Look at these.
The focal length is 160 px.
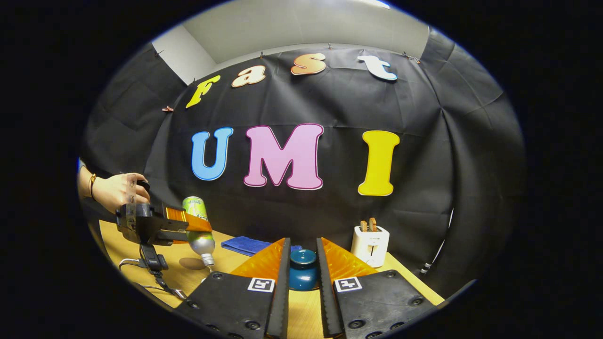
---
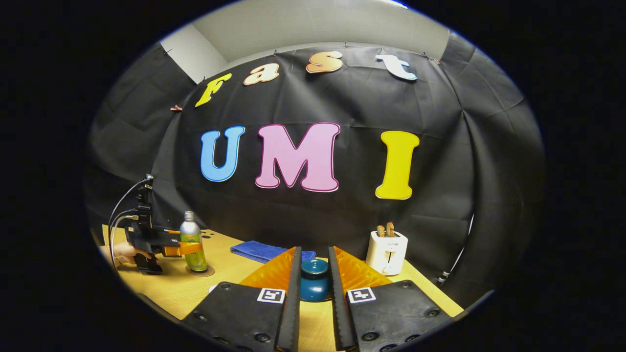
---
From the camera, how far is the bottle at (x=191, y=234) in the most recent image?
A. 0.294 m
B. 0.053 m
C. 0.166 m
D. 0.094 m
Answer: A
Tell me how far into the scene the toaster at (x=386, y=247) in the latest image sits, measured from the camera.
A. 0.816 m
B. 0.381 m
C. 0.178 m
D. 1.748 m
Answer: B
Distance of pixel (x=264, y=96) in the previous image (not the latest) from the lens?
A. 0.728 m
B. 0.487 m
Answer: A
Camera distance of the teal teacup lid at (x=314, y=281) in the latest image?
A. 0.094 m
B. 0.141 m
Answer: A
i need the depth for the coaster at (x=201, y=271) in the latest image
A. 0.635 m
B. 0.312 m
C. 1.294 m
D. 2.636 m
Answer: B
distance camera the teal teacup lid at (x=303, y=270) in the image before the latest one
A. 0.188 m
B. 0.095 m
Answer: B
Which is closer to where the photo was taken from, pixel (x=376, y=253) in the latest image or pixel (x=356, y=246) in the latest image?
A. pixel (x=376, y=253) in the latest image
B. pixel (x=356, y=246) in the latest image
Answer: A
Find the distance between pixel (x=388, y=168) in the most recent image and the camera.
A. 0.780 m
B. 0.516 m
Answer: B
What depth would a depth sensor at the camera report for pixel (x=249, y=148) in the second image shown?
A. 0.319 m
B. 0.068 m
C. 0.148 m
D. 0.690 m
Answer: D
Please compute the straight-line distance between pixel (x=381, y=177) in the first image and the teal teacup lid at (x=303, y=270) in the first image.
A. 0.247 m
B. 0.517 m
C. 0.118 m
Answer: B
